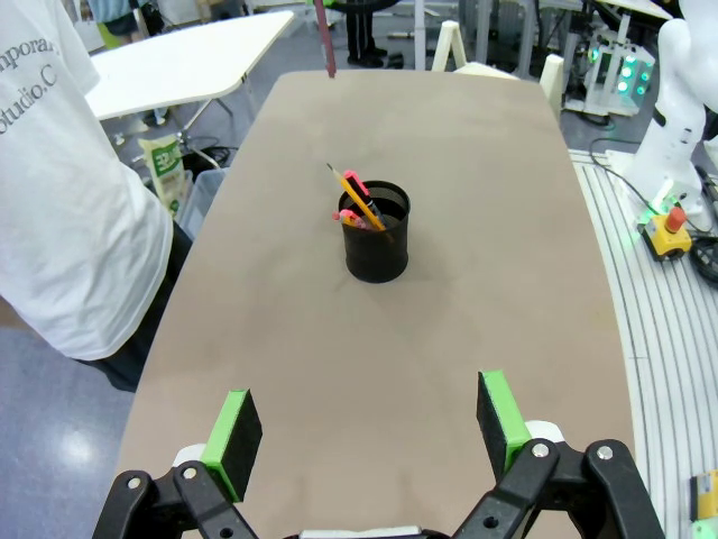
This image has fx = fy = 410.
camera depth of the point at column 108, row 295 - 558 mm
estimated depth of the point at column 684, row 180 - 648 mm
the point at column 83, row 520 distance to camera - 1128 mm
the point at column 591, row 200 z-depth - 759 mm
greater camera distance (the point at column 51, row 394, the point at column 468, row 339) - the point at column 51, row 394
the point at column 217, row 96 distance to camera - 878 mm
